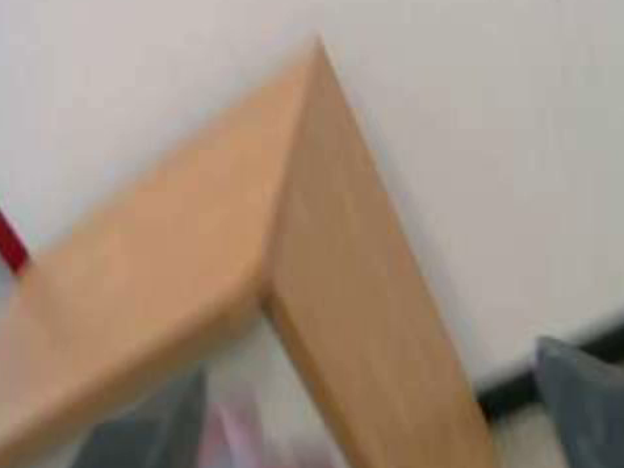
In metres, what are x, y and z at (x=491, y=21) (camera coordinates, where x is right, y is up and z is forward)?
(0.176, 0.153, 0.643)

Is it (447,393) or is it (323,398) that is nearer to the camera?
(323,398)

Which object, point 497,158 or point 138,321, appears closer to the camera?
point 138,321

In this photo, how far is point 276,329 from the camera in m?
0.367

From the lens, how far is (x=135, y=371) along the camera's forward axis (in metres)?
0.366

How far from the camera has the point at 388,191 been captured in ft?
2.351

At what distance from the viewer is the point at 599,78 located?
2.140 ft

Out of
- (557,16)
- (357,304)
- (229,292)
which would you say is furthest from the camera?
(557,16)

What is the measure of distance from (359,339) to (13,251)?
2.327 ft

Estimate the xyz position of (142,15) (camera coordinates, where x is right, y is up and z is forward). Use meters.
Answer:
(-0.169, 0.163, 0.676)

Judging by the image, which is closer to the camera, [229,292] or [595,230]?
[229,292]

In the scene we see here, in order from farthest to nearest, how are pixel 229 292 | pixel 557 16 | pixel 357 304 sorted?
pixel 557 16, pixel 357 304, pixel 229 292

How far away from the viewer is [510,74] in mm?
659

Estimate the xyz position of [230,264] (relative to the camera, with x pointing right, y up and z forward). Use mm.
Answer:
(-46, -14, 372)

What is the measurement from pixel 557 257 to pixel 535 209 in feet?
0.182

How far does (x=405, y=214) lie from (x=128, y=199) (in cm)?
29.7

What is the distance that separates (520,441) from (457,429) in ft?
0.620

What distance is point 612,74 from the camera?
0.649 metres

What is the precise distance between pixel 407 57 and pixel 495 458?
14.90 inches

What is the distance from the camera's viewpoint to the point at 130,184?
2.356 feet

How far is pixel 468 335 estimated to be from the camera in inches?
30.57

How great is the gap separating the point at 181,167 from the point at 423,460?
11.76 inches

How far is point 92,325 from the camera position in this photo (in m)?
0.451
